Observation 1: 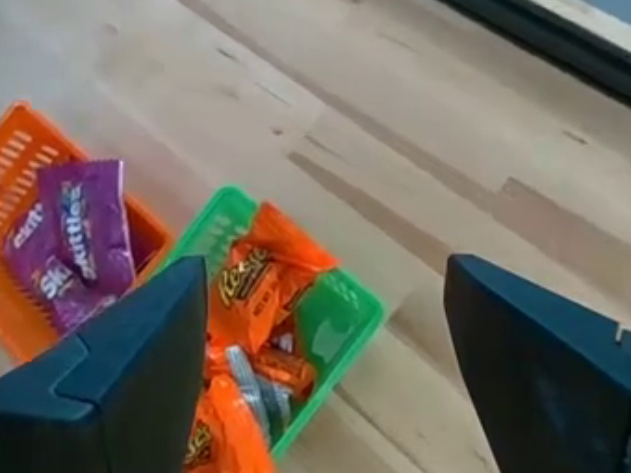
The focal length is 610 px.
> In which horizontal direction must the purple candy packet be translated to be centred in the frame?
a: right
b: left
a
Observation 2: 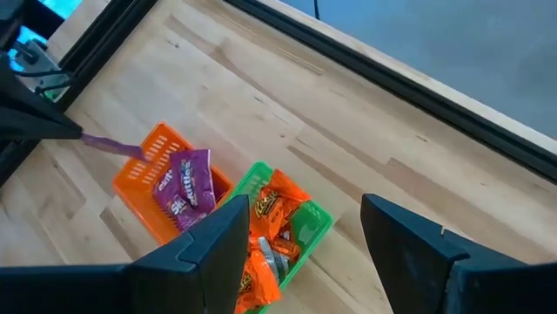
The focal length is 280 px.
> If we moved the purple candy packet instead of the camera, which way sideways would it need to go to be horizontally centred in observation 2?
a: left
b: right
b
